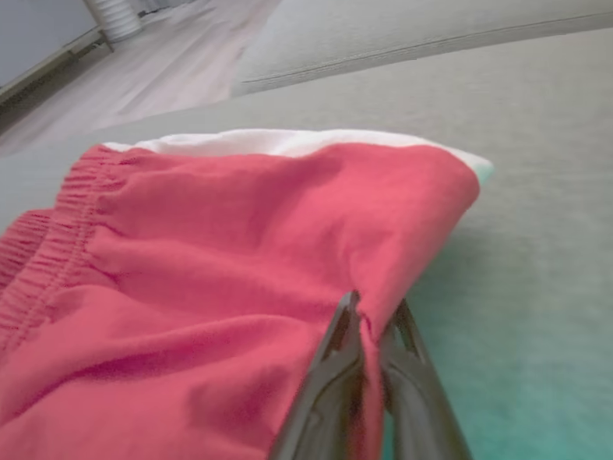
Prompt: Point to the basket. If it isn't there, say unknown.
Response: unknown

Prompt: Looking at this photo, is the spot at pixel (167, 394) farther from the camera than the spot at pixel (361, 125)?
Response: Nope.

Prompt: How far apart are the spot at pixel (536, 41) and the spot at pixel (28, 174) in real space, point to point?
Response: ~39.8 centimeters.

